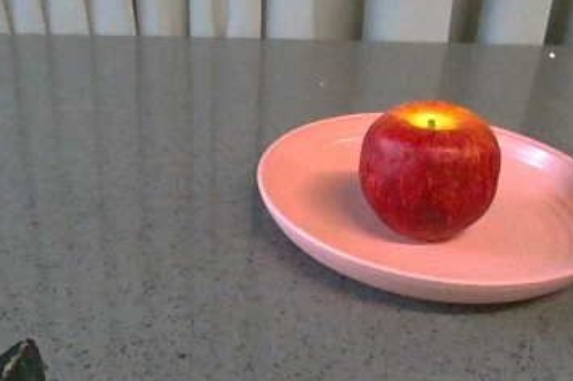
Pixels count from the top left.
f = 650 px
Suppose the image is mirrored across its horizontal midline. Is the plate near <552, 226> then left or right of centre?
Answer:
Right
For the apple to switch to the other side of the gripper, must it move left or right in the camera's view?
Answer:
Left
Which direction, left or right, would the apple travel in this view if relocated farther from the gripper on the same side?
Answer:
Right
